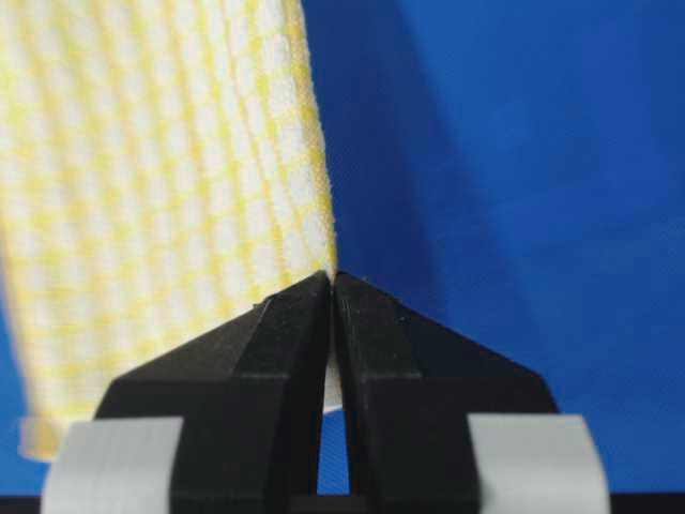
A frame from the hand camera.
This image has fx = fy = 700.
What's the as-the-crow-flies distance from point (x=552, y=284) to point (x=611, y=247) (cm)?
2.2 cm.

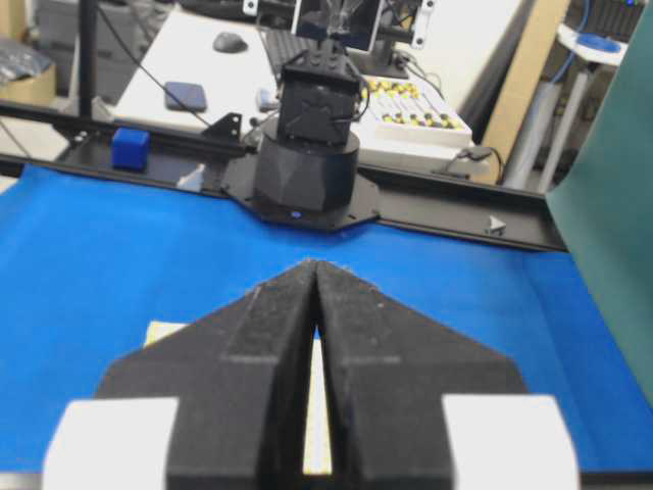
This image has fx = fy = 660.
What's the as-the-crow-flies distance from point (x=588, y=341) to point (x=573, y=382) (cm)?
7.4 cm.

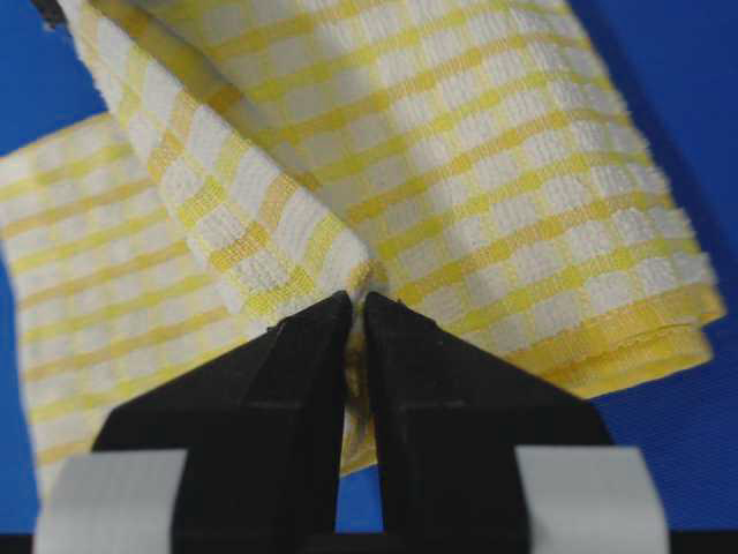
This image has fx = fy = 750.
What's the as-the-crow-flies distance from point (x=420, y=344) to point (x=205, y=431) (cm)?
4.2 cm.

